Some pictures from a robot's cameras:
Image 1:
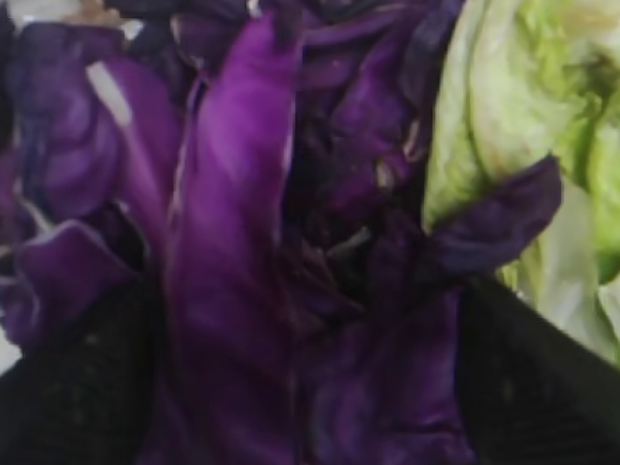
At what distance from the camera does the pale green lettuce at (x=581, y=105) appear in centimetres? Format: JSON {"answer_cm": 13.6}
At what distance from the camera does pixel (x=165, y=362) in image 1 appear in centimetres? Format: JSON {"answer_cm": 12.2}
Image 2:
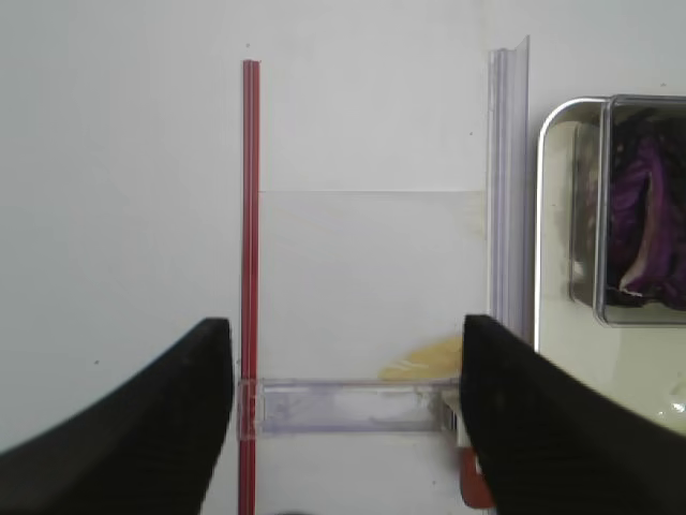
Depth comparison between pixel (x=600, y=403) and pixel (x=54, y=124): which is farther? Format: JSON {"answer": "pixel (x=54, y=124)"}
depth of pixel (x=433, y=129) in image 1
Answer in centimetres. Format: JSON {"answer_cm": 13.4}
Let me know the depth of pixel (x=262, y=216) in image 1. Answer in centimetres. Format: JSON {"answer_cm": 11.8}
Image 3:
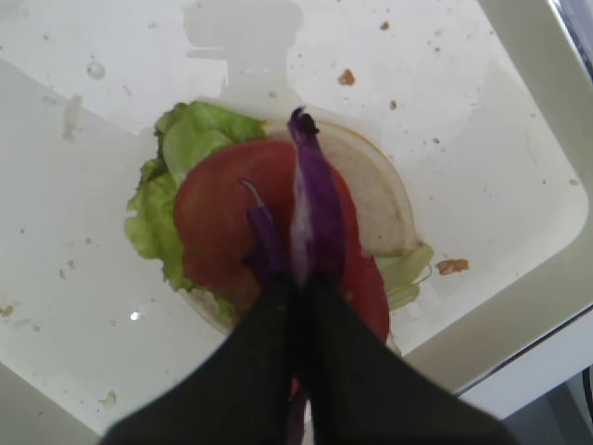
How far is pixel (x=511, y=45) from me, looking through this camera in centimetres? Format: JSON {"answer_cm": 16.0}
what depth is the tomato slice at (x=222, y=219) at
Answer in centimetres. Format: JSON {"answer_cm": 13.7}
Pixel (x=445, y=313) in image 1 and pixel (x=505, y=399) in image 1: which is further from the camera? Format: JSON {"answer": "pixel (x=445, y=313) in image 1"}
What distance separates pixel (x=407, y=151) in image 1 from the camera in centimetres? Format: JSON {"answer_cm": 13.9}
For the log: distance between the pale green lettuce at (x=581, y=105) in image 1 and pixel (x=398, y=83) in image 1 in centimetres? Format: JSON {"answer_cm": 3.7}
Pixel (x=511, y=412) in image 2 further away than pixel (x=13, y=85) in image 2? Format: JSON {"answer": false}
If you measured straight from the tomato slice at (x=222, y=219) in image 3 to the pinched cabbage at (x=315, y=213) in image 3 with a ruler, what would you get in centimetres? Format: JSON {"answer_cm": 3.3}
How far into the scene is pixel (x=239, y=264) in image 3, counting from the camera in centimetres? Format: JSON {"answer_cm": 14.0}
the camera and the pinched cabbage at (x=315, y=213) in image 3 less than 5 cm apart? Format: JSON {"answer": false}
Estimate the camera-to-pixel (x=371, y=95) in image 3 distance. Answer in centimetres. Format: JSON {"answer_cm": 16.4}
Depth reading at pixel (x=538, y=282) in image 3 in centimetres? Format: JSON {"answer_cm": 19.3}
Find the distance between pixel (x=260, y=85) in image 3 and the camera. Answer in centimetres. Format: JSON {"answer_cm": 16.0}
